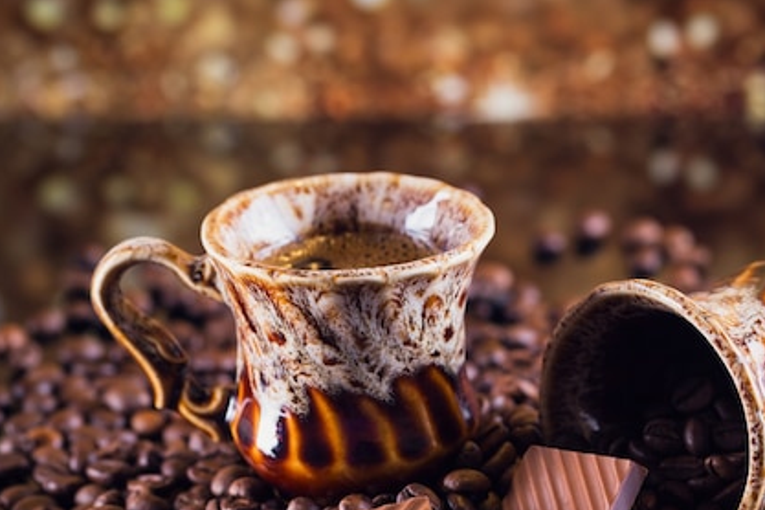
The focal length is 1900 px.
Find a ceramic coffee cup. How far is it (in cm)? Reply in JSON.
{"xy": [323, 327], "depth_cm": 47.2}
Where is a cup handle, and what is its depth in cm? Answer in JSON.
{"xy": [158, 334], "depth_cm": 52.1}
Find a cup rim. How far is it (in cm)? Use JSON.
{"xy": [343, 182], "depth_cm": 51.6}
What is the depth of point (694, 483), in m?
0.493
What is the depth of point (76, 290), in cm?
66.8
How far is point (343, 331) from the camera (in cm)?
47.4
